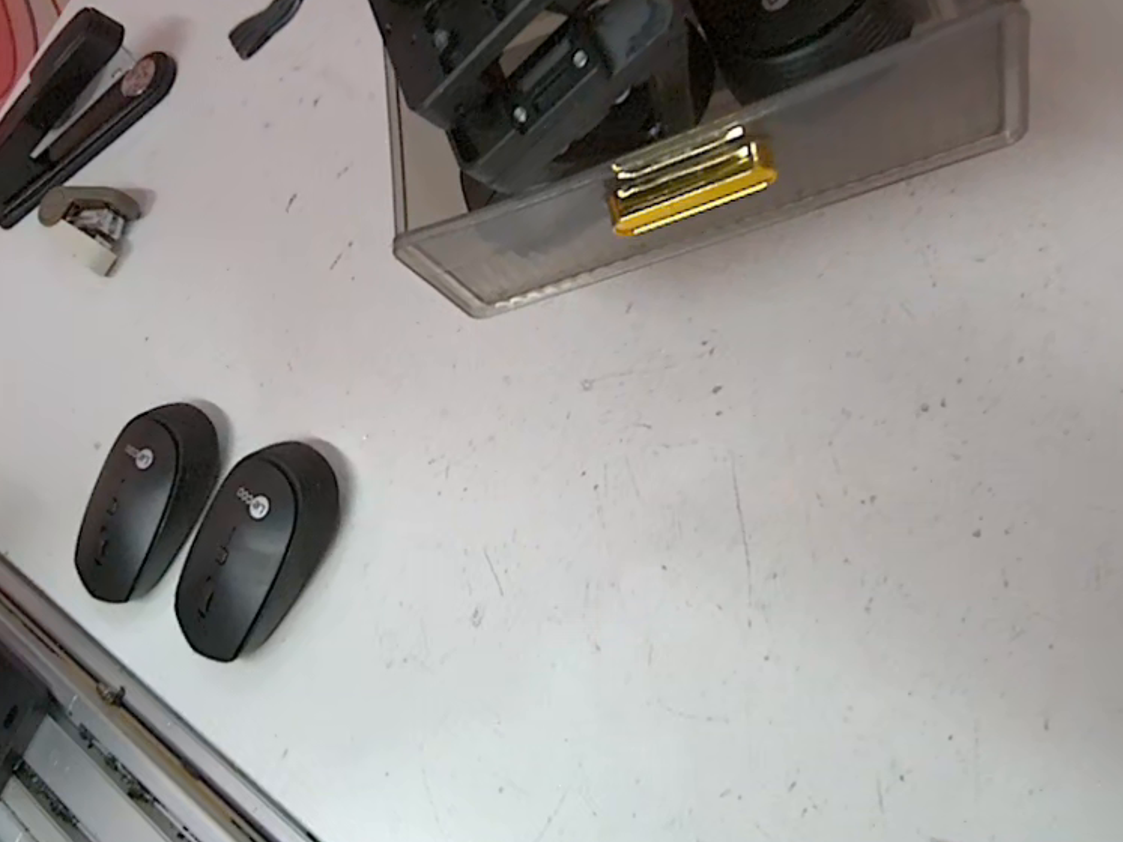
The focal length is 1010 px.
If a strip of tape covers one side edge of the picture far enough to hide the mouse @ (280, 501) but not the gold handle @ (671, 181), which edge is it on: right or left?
Left

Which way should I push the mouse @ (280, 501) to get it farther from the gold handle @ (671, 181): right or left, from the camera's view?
Left

